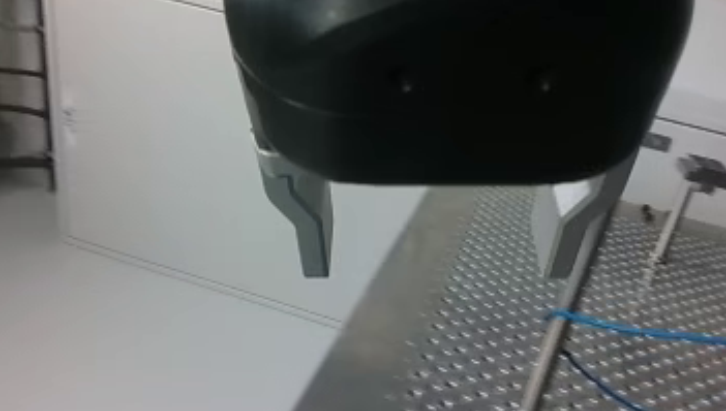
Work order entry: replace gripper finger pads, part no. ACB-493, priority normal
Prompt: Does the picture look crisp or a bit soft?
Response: The picture looks a bit soft and grainy, with little fine detail.

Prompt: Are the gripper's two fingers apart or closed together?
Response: Apart, with the gripper open.

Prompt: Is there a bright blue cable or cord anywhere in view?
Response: Yes, on the right.

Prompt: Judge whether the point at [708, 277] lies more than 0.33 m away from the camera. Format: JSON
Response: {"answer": true}

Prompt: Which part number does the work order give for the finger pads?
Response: The work order gives part number ACB-493.

